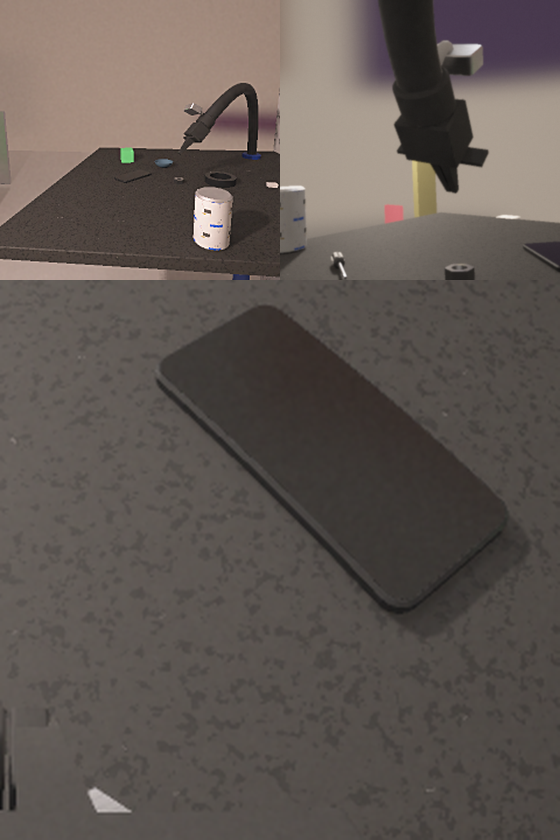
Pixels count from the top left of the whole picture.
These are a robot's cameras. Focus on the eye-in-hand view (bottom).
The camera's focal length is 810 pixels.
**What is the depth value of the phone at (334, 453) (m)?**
approximately 0.314 m

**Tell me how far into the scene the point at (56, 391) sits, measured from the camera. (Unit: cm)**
approximately 32.5 cm

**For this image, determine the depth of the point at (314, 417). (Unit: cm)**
approximately 32.2 cm

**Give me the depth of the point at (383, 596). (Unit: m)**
approximately 0.286 m

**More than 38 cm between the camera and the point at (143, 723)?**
no

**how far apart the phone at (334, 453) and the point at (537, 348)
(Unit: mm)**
approximately 134 mm

